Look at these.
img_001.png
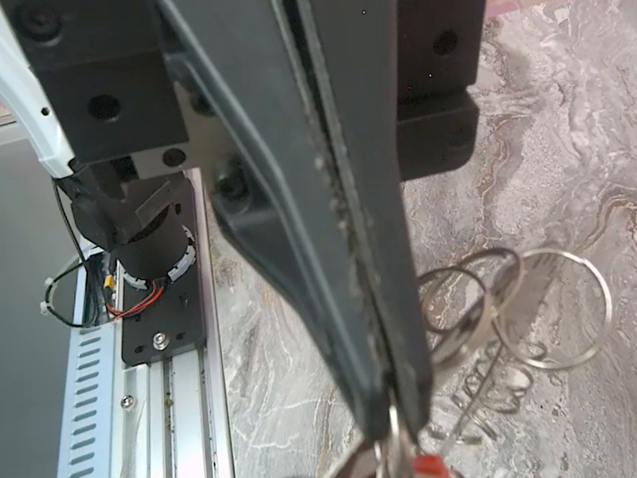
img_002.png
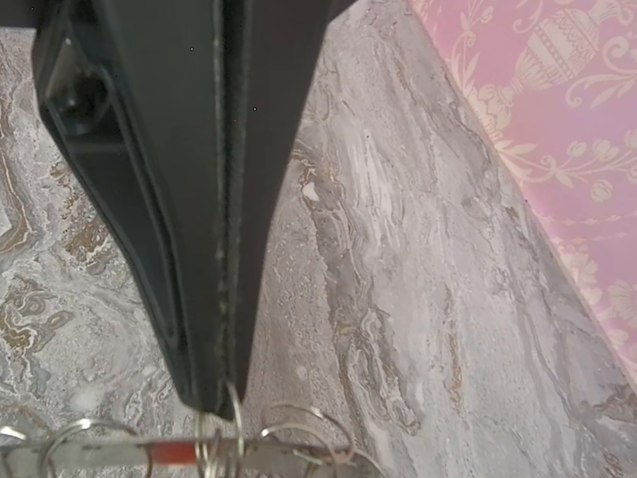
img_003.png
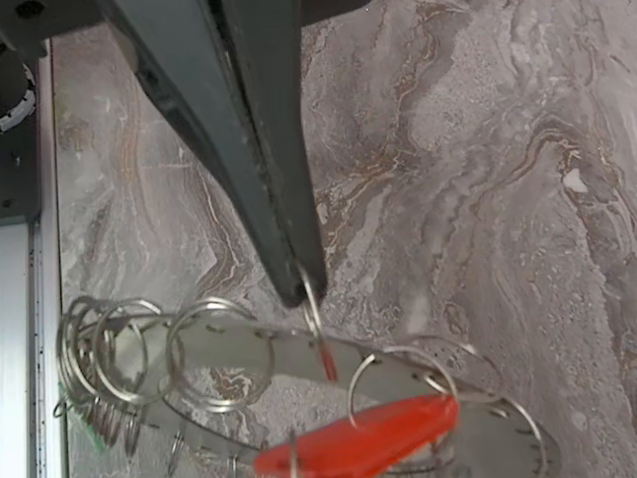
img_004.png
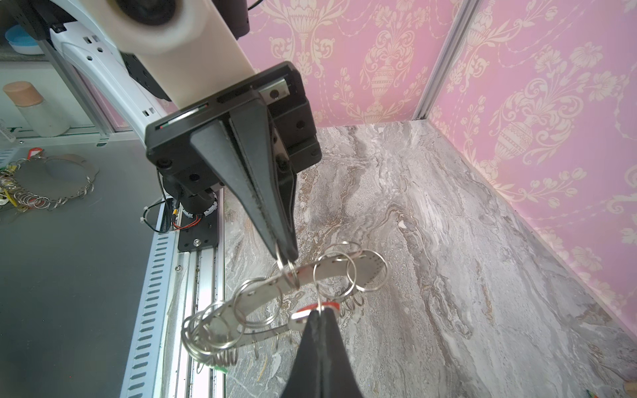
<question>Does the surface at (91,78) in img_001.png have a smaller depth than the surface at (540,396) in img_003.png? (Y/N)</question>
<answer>Y.</answer>
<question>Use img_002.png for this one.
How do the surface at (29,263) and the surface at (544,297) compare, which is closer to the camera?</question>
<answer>surface at (29,263)</answer>
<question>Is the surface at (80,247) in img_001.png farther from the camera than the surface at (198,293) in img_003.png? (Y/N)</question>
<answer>Y.</answer>
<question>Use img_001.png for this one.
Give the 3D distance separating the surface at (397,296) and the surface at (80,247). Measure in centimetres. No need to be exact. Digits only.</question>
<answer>57</answer>
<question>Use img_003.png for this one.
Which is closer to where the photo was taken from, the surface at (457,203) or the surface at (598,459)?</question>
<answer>surface at (598,459)</answer>
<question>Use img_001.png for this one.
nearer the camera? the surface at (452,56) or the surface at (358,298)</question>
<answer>surface at (358,298)</answer>
